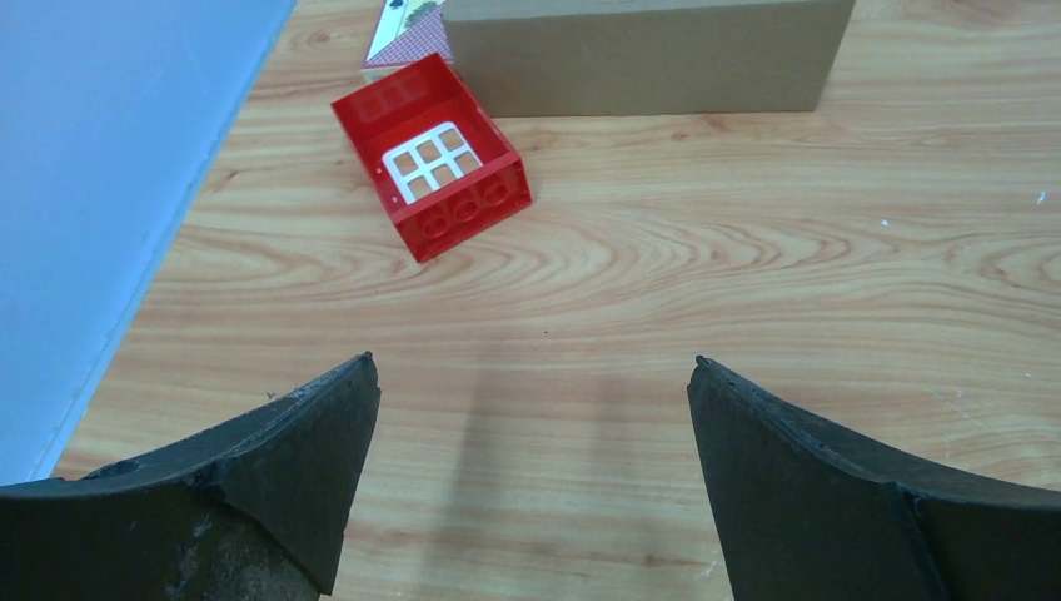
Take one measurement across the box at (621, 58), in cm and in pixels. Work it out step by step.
Real span ~ 17.9 cm
Edge pixels: (453, 58), (833, 58)
Apparent span = 833 - 453 = 380 px
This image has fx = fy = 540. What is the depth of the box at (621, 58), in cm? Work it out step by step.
Distance = focal length * real span / apparent span = 540 * 17.9 / 380 = 25.4 cm
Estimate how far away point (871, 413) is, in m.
0.197
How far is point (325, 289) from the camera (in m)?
0.265
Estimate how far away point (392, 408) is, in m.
0.229
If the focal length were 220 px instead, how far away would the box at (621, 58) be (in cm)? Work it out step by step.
Distance = focal length * real span / apparent span = 220 * 17.9 / 380 = 10.4 cm
